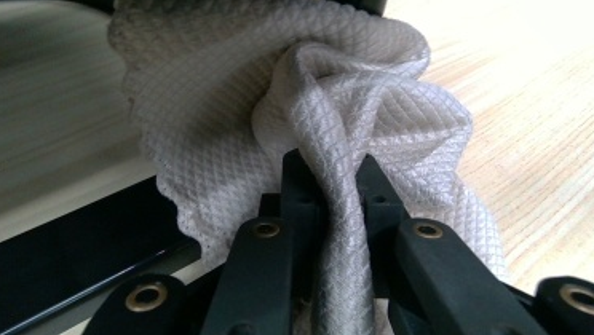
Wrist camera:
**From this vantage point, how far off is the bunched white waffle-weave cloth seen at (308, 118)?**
about 8.7 centimeters

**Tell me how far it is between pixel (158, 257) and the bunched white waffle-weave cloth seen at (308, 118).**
about 6.2 centimeters

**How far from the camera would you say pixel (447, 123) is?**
about 11.1 centimeters

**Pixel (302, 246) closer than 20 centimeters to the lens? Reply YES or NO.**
YES

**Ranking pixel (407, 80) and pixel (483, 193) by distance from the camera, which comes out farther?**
pixel (483, 193)

